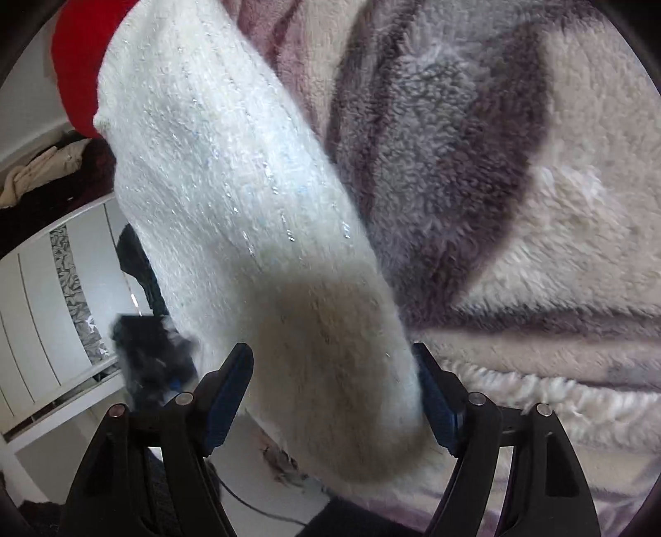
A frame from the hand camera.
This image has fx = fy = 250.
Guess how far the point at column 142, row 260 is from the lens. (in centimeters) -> about 61.3 centimetres
